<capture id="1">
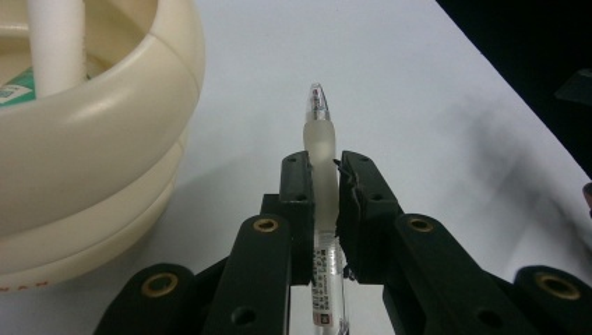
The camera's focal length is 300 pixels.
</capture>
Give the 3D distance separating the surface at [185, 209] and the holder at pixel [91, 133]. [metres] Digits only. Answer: 0.100
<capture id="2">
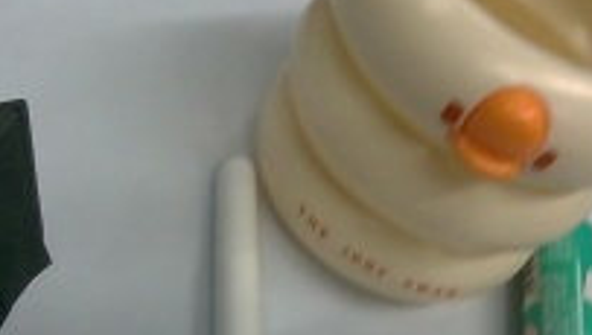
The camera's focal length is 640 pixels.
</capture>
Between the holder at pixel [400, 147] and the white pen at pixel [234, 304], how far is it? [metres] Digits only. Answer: 0.064
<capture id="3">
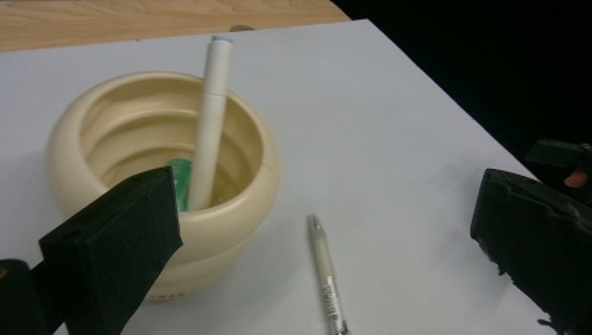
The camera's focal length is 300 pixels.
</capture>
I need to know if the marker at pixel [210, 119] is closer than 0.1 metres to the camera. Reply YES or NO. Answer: NO
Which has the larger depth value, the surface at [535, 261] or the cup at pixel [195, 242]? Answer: cup at pixel [195, 242]
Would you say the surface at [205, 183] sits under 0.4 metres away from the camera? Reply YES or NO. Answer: YES
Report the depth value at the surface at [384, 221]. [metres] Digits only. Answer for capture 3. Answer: 0.288
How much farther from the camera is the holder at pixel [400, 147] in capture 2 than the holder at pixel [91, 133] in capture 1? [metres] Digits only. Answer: 0.098
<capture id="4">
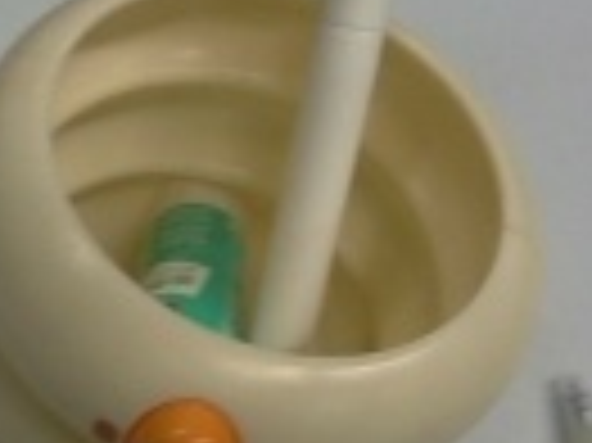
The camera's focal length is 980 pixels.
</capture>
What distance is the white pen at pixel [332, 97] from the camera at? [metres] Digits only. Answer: 0.179
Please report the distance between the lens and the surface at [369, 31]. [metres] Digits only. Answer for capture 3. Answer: 0.515
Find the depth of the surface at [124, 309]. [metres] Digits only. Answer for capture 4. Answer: 0.136
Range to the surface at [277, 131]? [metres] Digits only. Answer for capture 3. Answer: 0.301
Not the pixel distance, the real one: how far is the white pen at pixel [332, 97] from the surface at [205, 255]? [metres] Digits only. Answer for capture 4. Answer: 0.053
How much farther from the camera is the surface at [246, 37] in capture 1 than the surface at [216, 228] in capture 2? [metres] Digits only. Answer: 0.030
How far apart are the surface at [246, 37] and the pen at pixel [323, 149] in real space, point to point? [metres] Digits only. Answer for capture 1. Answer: 0.159
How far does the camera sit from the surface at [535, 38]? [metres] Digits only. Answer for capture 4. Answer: 0.362
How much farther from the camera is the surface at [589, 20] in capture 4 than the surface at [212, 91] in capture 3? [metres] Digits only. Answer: 0.227
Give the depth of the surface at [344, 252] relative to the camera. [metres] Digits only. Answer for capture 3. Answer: 0.252
